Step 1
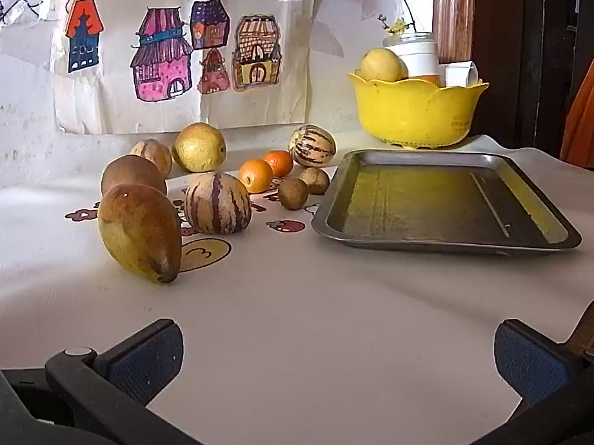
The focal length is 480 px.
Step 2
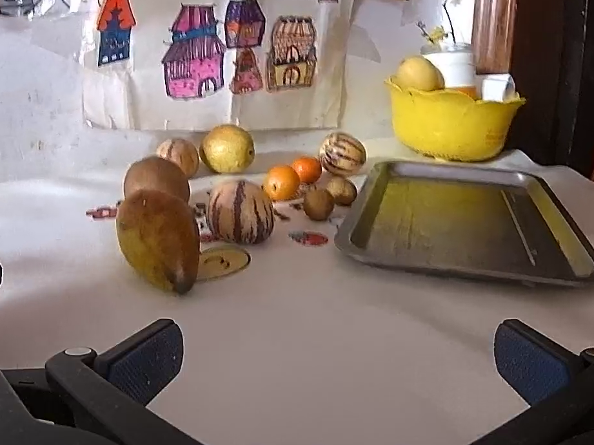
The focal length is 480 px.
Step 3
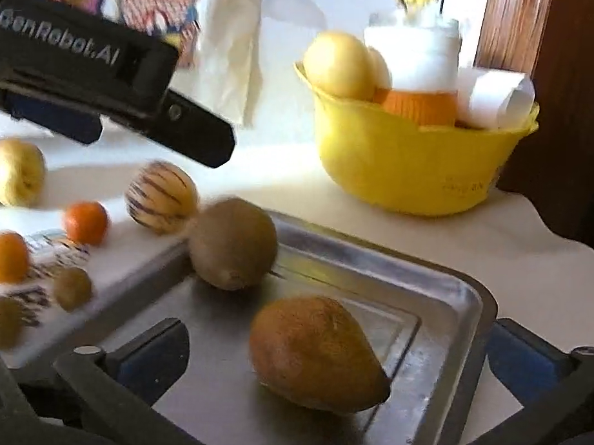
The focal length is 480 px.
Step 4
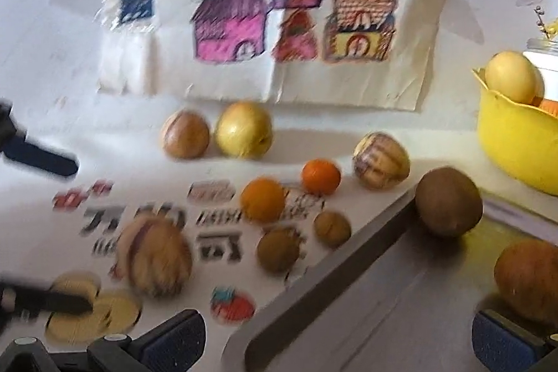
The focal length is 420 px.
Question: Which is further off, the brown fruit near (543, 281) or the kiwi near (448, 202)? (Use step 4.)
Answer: The kiwi

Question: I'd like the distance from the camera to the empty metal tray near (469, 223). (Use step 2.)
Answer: Approximately 17.0 inches

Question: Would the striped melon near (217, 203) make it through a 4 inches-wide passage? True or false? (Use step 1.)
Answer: True

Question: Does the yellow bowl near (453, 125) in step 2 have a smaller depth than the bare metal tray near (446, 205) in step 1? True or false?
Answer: False

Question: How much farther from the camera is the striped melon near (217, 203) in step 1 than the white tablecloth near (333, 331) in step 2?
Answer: 3.4 inches

